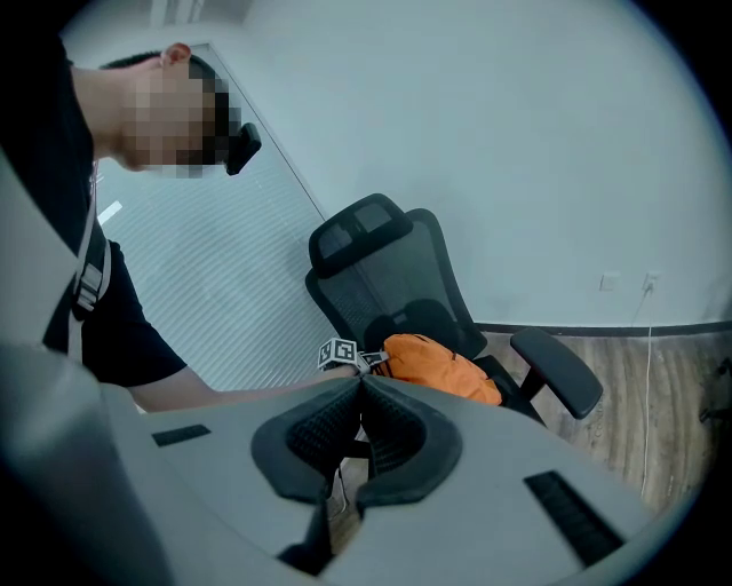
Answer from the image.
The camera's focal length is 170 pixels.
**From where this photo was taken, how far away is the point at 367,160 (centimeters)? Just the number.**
57.1

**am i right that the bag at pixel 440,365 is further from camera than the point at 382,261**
no

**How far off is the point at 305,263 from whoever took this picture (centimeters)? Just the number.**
66.9

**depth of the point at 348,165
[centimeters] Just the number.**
59.9

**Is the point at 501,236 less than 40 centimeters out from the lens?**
no

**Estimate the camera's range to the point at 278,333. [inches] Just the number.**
22.8

